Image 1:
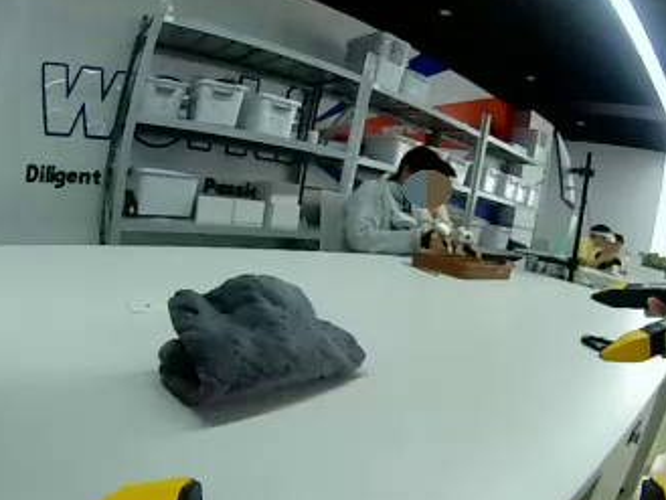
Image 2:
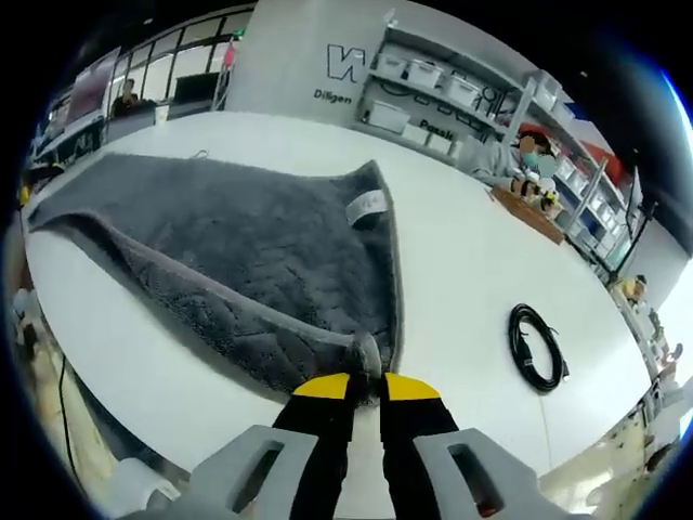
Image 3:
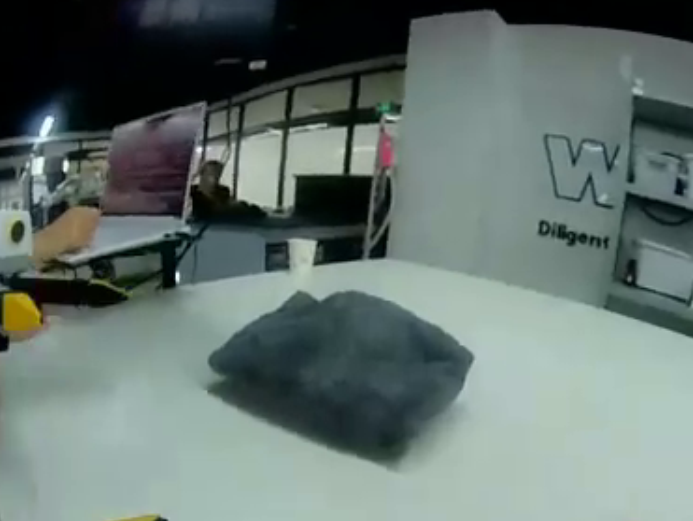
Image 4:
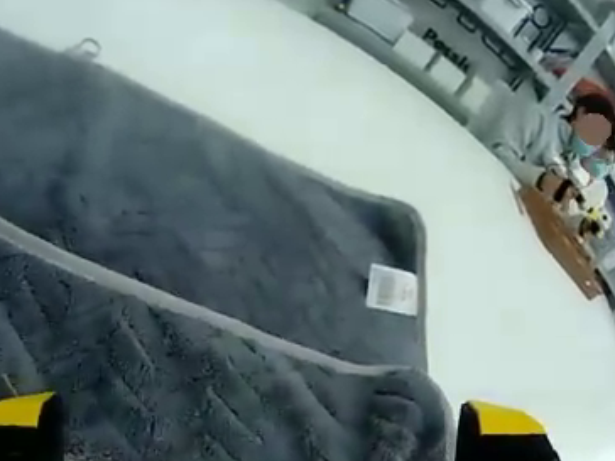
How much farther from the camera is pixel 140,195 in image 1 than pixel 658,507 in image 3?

2.12 metres

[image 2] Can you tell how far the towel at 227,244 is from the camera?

Approx. 0.17 metres

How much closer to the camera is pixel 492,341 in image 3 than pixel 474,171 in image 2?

0.57 metres

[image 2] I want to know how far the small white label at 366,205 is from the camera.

Approx. 0.25 metres

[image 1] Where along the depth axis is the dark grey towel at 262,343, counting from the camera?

Approx. 0.40 metres

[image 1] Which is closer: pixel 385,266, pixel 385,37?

Pixel 385,266

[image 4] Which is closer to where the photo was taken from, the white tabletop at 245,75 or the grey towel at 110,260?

The grey towel

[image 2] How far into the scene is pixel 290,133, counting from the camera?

Approx. 0.59 metres

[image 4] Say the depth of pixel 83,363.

Approx. 0.12 metres

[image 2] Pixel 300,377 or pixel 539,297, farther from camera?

Pixel 539,297

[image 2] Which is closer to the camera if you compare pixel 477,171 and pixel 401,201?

Pixel 401,201

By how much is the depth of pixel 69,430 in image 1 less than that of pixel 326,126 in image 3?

3.89 metres

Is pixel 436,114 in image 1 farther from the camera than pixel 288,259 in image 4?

Yes

